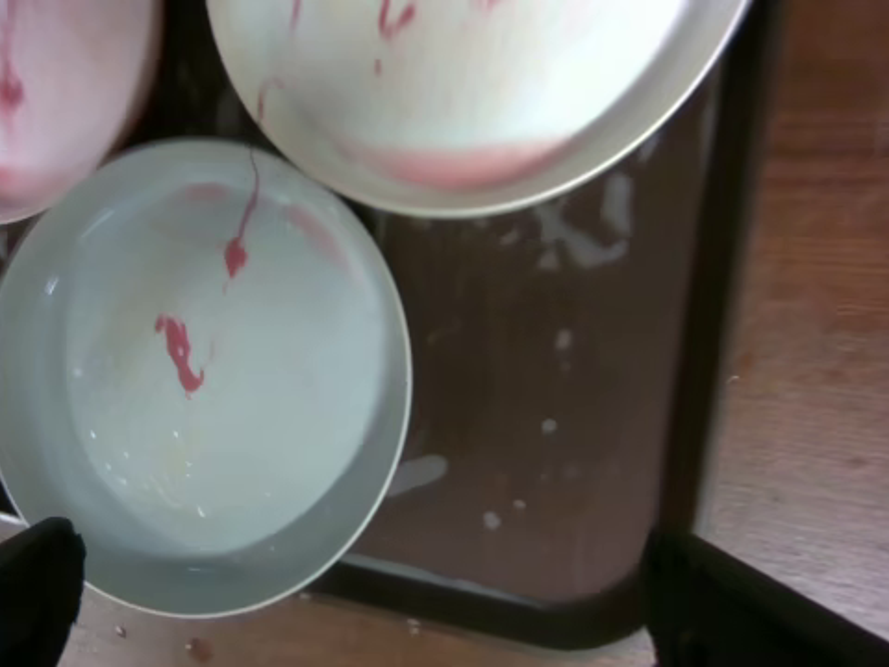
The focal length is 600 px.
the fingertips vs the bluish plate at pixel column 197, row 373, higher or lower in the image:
lower
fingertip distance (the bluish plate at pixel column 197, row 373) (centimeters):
18.5
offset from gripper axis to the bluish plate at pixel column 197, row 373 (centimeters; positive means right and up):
[-7.2, -5.6]
